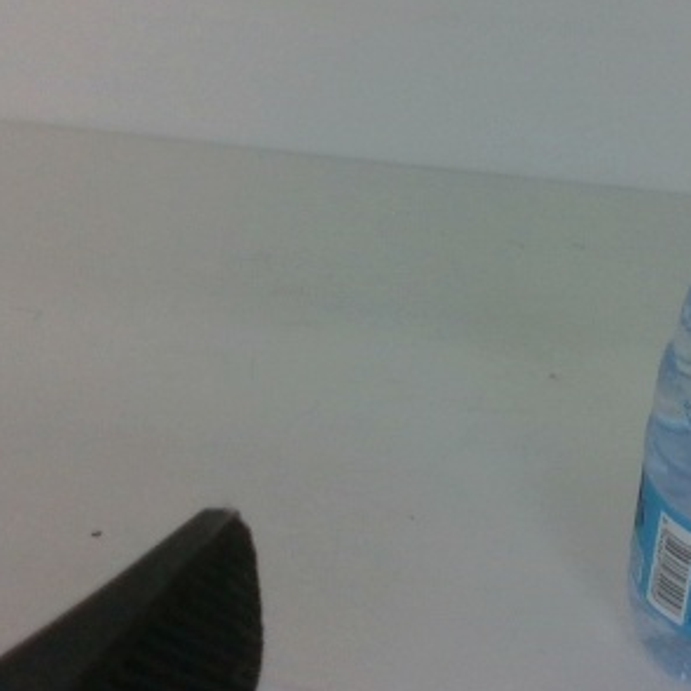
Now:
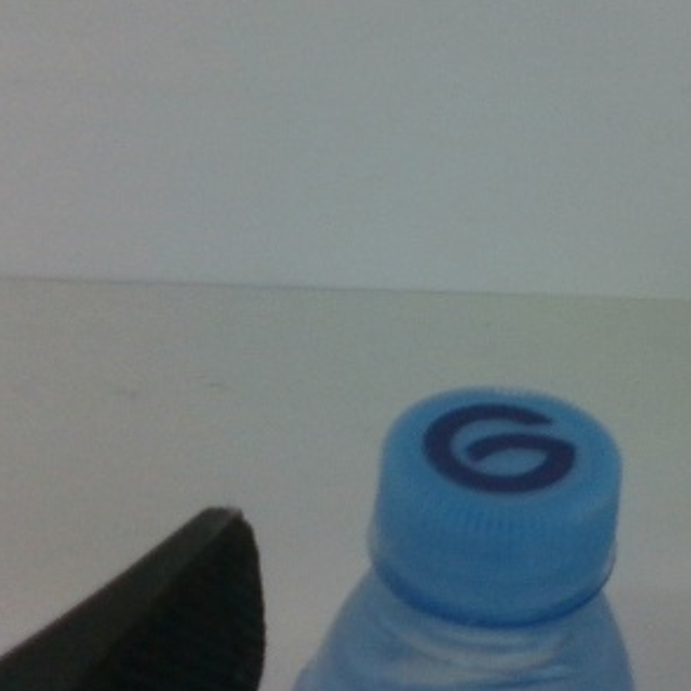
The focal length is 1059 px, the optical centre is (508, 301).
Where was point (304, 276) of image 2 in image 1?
[633, 174]
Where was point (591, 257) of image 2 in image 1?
out of view
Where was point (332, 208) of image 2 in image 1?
[661, 117]
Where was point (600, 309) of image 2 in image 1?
out of view
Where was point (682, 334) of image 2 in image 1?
out of view
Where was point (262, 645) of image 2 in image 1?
on the gripper
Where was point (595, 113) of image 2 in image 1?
out of view
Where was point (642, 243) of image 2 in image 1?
out of view
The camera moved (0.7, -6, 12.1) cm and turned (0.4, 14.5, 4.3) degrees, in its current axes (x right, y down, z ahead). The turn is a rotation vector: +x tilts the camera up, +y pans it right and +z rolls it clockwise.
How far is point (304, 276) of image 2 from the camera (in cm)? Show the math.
Same point in image 1: (633, 174)
Lens distortion: small
Corrected for the turn = (633, 174) rotated by (-0.4, -14.5, -4.3) degrees = (354, 182)
Shift in y = 182 - 276 = -94 px
Pixels from centre = 182 - 301 = -119 px
Depth = (focal length · move down - pixels from centre · move ahead) / shift = (1059 · (-6) - (-119) · 12.1) / (-94) = (-6354 - (-1439.9)) / (-94) = -4914.1 / (-94) = 52.3 cm
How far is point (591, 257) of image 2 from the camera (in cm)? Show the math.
Same point in image 1: out of view, so can't triangulate
Depth by eye ≈ 54.7 cm
